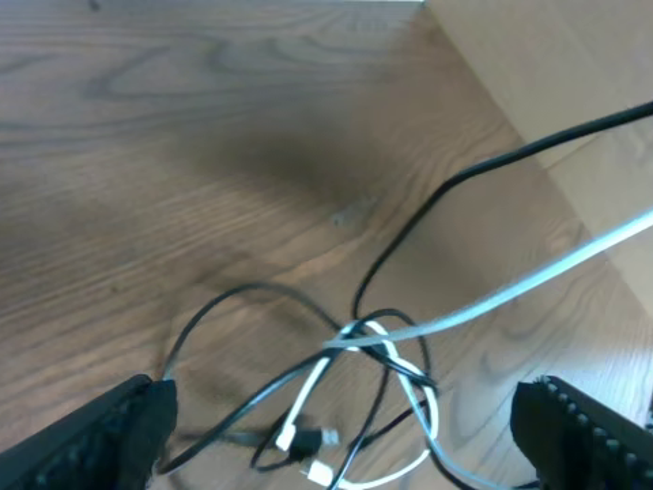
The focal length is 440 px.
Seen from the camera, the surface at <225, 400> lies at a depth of 13 inches.
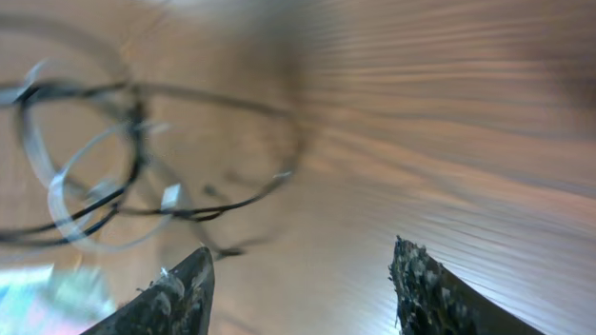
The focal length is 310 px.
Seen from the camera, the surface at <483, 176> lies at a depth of 7 inches.
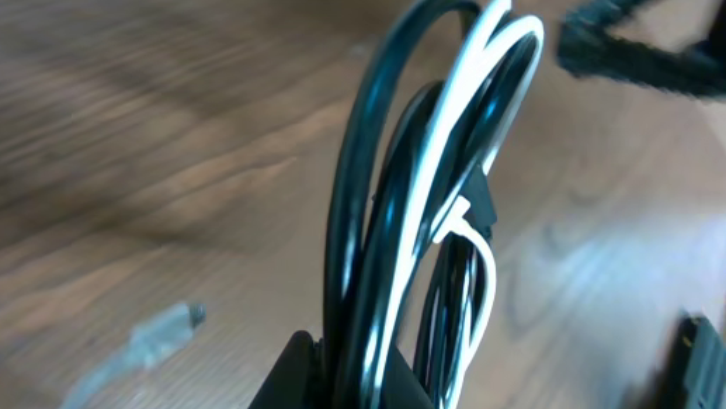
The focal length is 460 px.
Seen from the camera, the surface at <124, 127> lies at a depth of 10 inches.
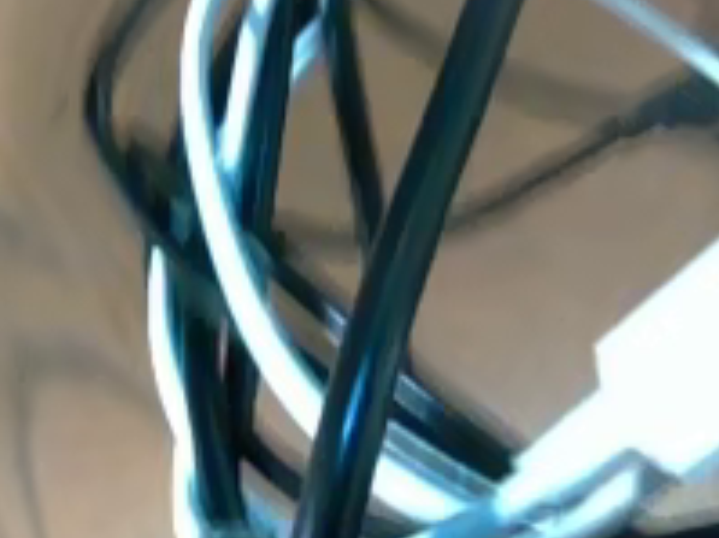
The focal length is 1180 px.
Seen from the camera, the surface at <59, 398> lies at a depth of 15 inches.
